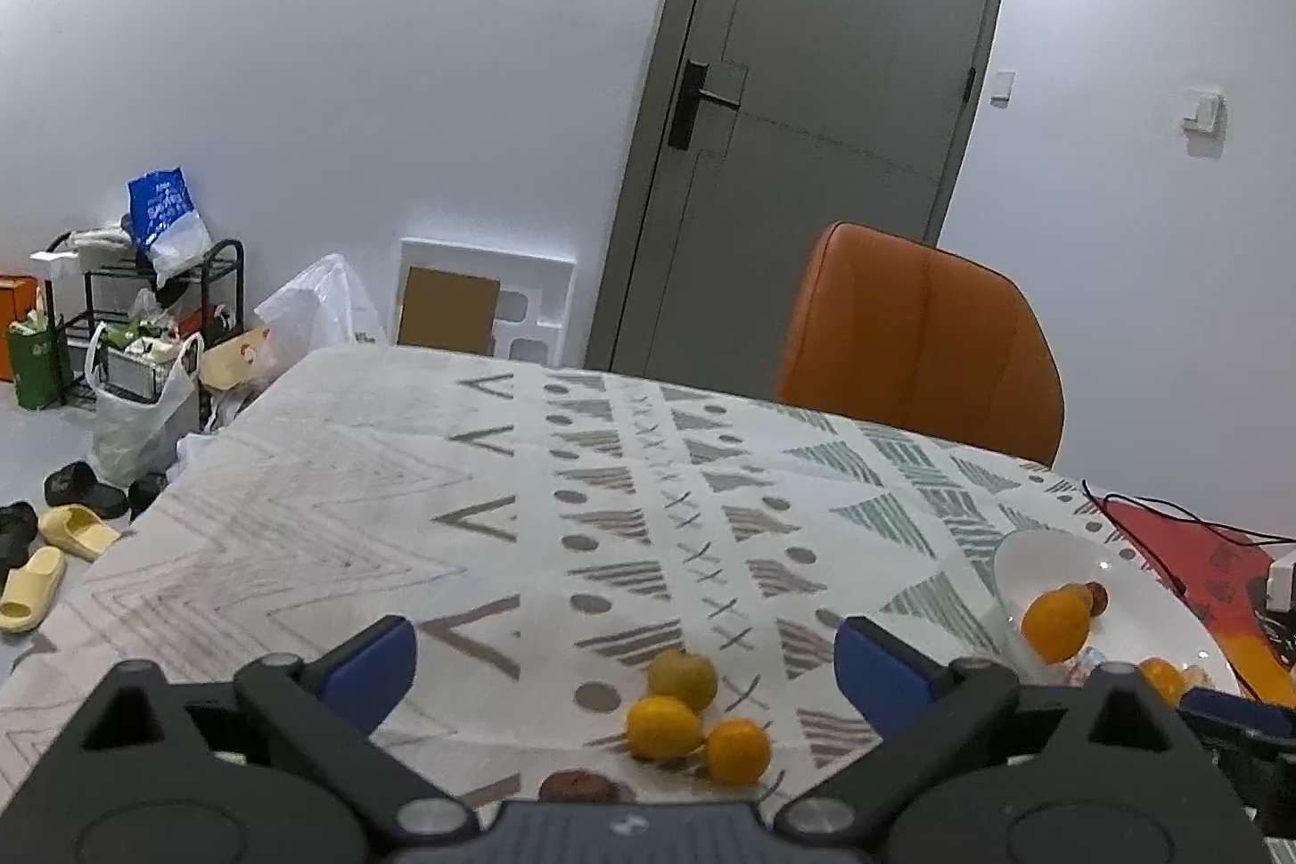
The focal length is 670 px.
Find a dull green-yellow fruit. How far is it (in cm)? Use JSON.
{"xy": [686, 677], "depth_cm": 24.9}
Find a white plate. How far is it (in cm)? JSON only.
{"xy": [1142, 624], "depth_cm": 34.9}
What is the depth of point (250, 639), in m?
0.228
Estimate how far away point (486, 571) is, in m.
0.298
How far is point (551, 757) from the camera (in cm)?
22.4
